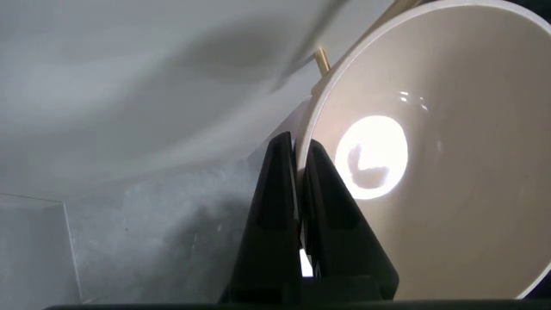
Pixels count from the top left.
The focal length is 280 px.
Compute the depth of pixel (x=196, y=293) in camera coordinates. Roughly is fine. Tell me briefly.
Answer: I'd say 692 mm.
Need depth of pixel (x=493, y=261) from the camera. Roughly is fine. Tell me briefly.
Answer: 162 mm or so.
Give me the range from the camera to pixel (x=498, y=81). Roughly is fine. Tell me briefly.
Answer: Looks like 157 mm.
